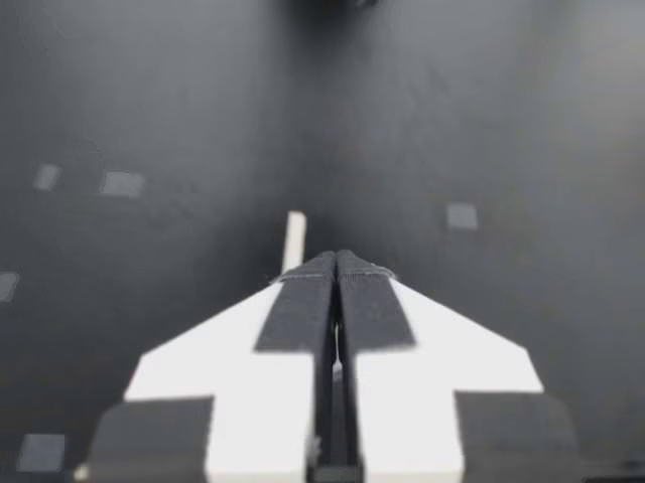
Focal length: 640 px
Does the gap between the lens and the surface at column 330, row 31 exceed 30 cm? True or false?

True

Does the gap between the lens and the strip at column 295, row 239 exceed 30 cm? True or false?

True

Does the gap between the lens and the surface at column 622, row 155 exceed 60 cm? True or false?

False

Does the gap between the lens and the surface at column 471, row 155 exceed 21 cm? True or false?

True

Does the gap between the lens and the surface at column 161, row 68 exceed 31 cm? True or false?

True

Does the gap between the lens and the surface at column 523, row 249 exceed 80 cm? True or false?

False

